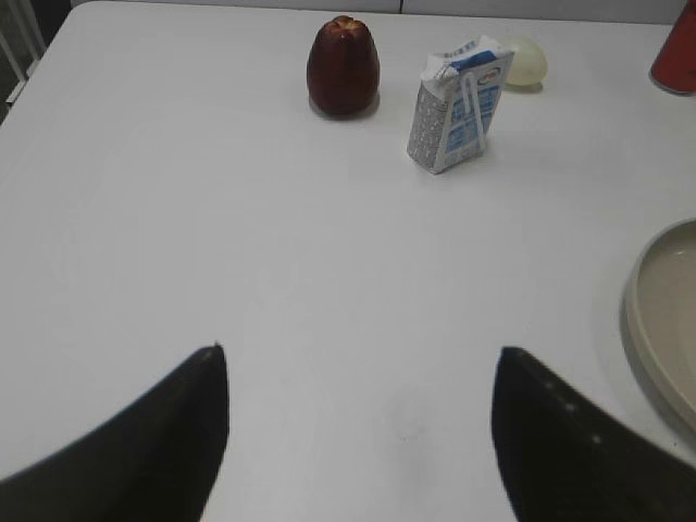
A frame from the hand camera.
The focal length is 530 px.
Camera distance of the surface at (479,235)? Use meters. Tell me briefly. The z-distance from the camera to the surface at (479,235) is 0.447 m.
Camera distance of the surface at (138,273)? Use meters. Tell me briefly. The z-distance from the camera to the surface at (138,273) is 0.398 m.
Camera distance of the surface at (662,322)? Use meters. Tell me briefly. The z-distance from the camera to the surface at (662,322) is 0.382 m.
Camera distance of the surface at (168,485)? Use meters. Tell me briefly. The z-distance from the camera to the surface at (168,485) is 0.087 m.
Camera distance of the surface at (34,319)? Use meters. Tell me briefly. The z-distance from the camera to the surface at (34,319) is 0.367 m.
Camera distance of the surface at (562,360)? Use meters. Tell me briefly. The z-distance from the camera to the surface at (562,360) is 0.374 m.
